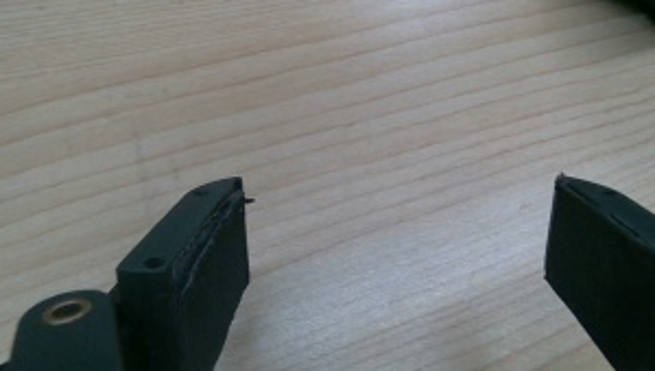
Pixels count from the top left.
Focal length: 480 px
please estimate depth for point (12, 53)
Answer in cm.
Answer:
Around 15.9 cm
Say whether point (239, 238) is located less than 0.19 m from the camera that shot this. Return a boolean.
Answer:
True
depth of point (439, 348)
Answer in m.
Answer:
Around 0.121 m
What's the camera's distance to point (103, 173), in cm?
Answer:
Around 14.0 cm
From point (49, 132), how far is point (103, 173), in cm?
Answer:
Around 2.3 cm
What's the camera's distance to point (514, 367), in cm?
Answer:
Around 12.0 cm
